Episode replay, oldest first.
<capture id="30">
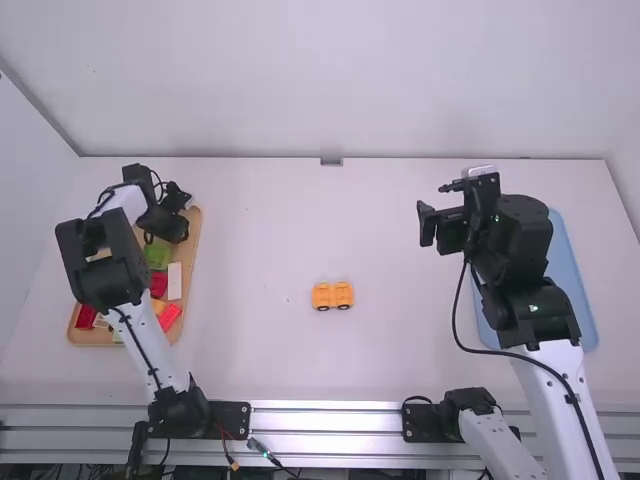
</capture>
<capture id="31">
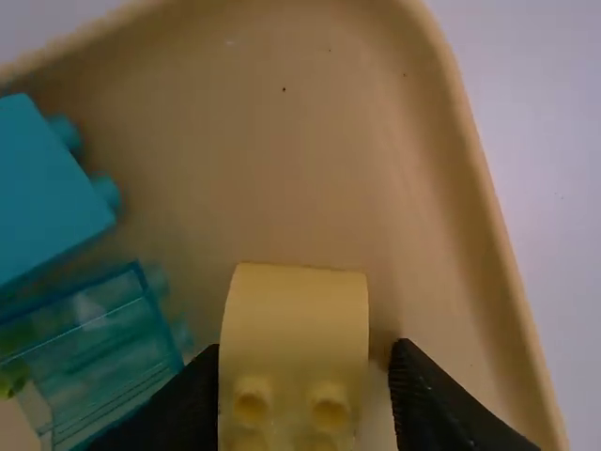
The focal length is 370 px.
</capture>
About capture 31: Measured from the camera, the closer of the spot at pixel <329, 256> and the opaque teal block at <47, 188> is the opaque teal block at <47, 188>.
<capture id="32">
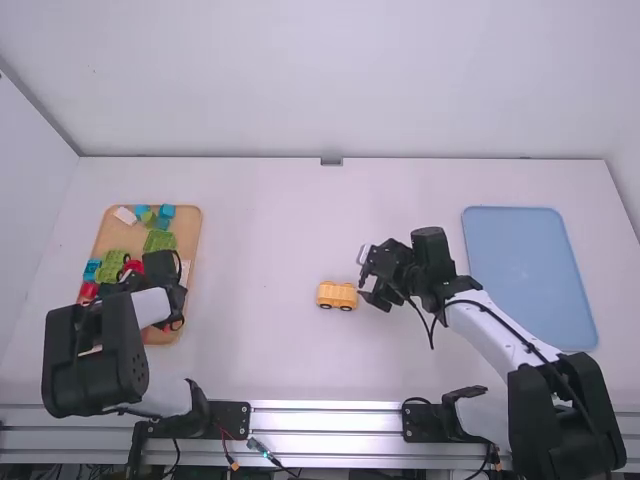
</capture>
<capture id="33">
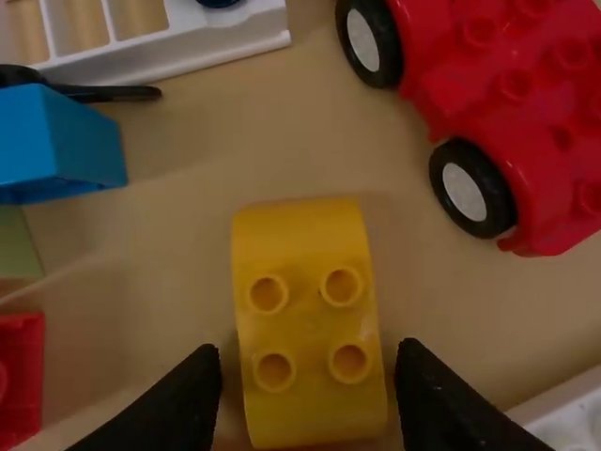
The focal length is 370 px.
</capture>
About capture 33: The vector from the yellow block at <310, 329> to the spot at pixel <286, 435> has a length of 26 millimetres.
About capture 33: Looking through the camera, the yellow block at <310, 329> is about 80 millimetres away.
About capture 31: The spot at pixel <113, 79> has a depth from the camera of 86 millimetres.
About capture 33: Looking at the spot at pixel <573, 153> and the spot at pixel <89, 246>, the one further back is the spot at pixel <89, 246>.
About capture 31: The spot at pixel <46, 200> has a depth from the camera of 70 millimetres.
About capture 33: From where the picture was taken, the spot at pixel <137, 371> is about 101 millimetres away.
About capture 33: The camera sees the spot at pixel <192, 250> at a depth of 105 millimetres.
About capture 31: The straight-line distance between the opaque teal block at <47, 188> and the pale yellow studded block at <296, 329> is 57 millimetres.
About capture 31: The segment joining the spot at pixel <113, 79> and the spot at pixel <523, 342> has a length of 123 millimetres.
